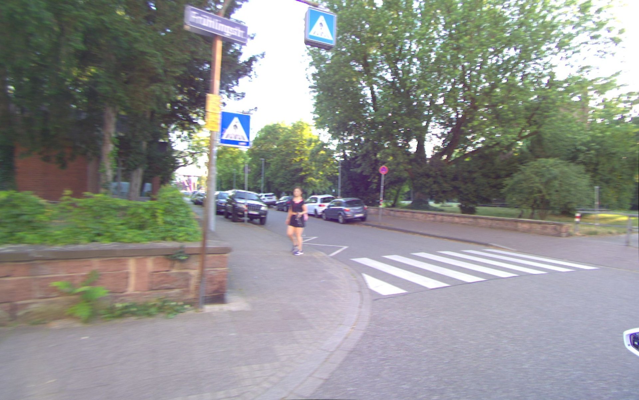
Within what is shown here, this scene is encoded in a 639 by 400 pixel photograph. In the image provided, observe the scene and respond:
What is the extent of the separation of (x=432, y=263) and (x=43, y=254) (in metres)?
7.14

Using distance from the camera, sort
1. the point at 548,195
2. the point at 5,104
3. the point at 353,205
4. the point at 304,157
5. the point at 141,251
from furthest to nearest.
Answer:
1. the point at 304,157
2. the point at 353,205
3. the point at 548,195
4. the point at 5,104
5. the point at 141,251

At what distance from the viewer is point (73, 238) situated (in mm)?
3827

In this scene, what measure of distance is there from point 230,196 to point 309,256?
10951 millimetres

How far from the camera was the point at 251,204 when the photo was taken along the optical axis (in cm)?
1709

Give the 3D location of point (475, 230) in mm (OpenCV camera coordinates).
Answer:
(6748, 1180, 14430)

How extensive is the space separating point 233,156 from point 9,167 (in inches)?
1085

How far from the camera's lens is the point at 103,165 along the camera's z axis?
10018 millimetres

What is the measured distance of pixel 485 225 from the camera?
51.3 feet

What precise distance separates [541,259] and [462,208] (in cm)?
1152

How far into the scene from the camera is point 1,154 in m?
10.8

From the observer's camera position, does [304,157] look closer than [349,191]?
No

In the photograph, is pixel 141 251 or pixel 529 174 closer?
pixel 141 251

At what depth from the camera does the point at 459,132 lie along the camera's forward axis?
2361cm

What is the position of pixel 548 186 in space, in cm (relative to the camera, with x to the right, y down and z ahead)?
(972, -64, 1403)

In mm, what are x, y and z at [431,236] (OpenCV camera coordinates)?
(4464, 1351, 13380)

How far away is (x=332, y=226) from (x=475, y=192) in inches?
349

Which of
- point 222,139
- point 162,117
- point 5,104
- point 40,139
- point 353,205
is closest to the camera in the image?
point 222,139

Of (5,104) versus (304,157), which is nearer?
(5,104)

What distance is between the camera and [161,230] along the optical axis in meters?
4.37

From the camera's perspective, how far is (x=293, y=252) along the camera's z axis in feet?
27.2

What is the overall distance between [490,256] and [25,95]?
12.8m

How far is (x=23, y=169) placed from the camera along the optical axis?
44.4ft
